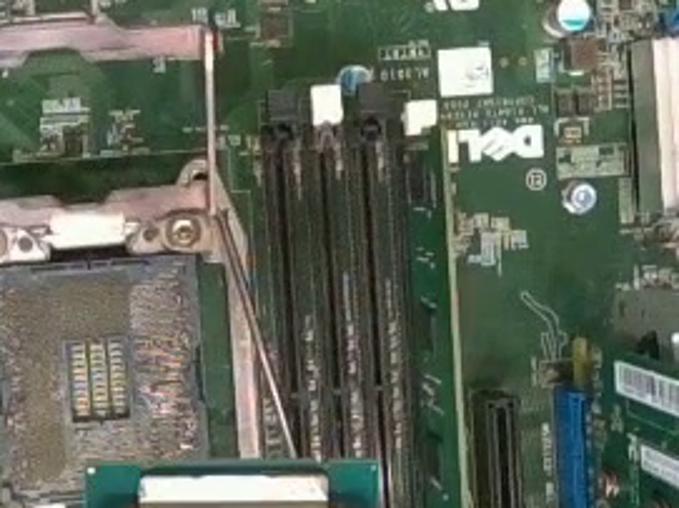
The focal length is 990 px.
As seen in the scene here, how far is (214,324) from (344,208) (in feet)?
0.14

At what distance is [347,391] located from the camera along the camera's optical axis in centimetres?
24.8

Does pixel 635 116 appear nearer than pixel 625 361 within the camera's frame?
No

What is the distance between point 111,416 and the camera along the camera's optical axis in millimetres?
238

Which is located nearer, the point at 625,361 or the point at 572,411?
the point at 625,361

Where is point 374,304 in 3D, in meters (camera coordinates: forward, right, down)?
(0.246, 0.008, 0.012)

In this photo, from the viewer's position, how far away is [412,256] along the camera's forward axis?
9.48 inches

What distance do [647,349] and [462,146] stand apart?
65mm

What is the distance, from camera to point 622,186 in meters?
0.26

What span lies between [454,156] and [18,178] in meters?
0.11

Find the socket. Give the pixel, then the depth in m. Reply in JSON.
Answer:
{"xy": [86, 374], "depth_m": 0.236}

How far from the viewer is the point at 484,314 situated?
0.26m

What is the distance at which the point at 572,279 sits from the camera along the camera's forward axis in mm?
259

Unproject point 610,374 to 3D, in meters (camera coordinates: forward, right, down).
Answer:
(0.234, 0.059, 0.027)

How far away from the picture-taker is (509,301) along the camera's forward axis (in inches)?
10.09

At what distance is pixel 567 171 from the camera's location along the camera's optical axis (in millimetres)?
257

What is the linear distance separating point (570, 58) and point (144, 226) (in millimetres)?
112
